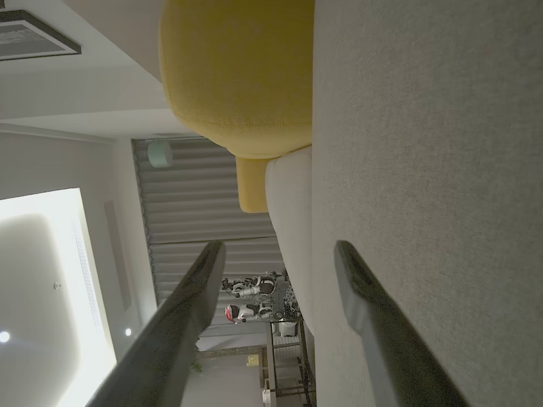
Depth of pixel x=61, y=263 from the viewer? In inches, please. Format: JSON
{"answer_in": 109.8}
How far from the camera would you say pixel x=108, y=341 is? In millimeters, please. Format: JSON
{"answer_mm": 3210}
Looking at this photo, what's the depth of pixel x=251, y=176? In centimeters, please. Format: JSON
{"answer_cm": 299.3}
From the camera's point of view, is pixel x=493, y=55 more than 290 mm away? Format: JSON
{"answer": false}
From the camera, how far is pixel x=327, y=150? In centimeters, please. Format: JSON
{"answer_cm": 33.9}
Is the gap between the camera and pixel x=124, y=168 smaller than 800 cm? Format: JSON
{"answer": true}
